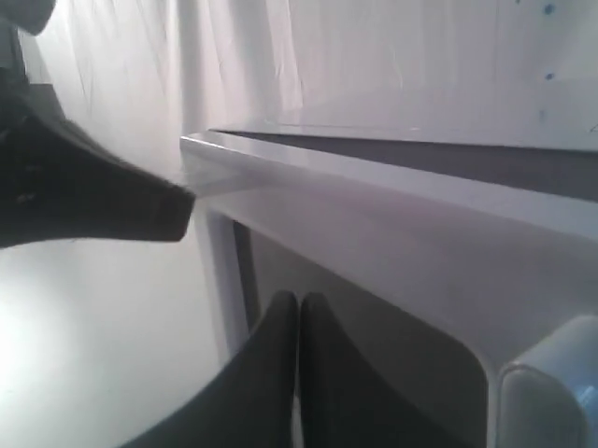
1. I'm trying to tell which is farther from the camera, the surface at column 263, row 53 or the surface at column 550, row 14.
Looking at the surface at column 263, row 53 and the surface at column 550, row 14, the one further back is the surface at column 263, row 53.
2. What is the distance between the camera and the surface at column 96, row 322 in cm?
The depth of the surface at column 96, row 322 is 57.3 cm.
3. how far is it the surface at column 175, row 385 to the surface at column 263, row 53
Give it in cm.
In the real scene, the surface at column 175, row 385 and the surface at column 263, row 53 are separated by 66.3 cm, point to point.
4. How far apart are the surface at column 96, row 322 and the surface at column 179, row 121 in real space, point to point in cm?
distance from the surface at column 96, row 322 to the surface at column 179, row 121 is roughly 74.9 cm
